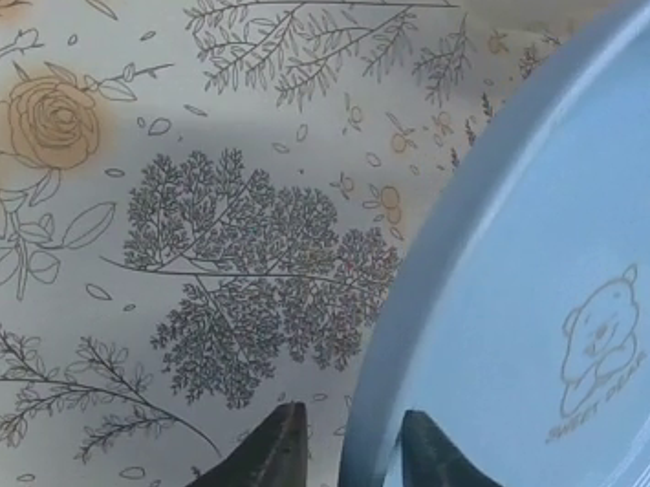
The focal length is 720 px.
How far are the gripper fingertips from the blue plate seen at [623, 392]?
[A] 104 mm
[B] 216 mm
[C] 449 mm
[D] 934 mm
A

